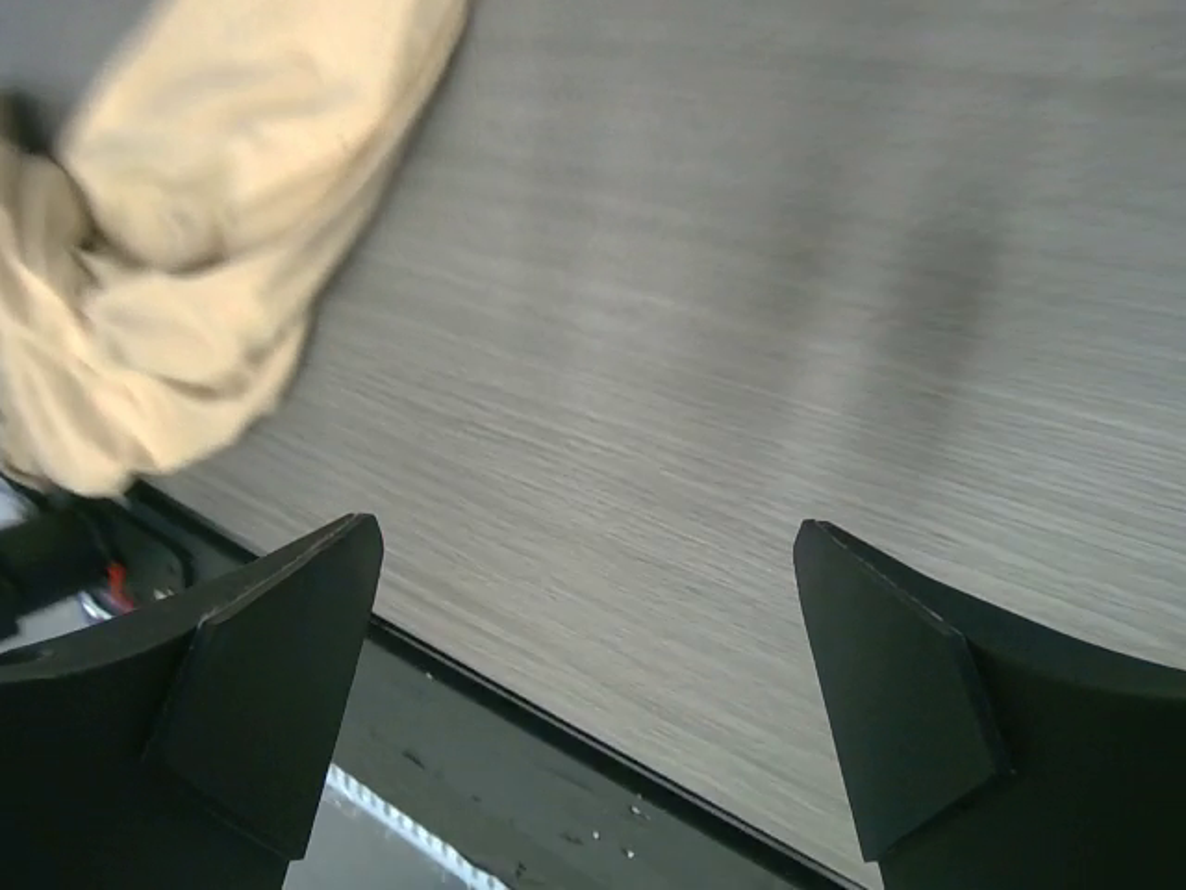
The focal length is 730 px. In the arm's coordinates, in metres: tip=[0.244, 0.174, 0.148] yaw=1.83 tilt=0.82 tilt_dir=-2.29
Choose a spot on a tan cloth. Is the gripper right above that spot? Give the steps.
Tan cloth: at (228, 152)
Going straight down, the gripper lands at: (768, 432)
Error right in the image ~ -0.237 m
Error up in the image ~ 0.103 m
Image right, in the arm's axes = (cos(yaw), sin(yaw)) = (cos(1.83), sin(1.83)) = (-0.256, 0.967)
Image up, in the arm's axes = (-sin(yaw), cos(yaw)) = (-0.967, -0.256)
Move = error right * image right + error up * image up = -0.237 * (-0.256, 0.967) + 0.103 * (-0.967, -0.256) = (-0.039, -0.256) m
Goal = tip + move = (0.244, 0.174) + (-0.039, -0.256) = (0.205, -0.082) m
Length of the move = sqrt((-0.039)**2 + (-0.256)**2) = 0.259 m
Lined up (within 0.02 m)? 0.259 >= 0.02, so no
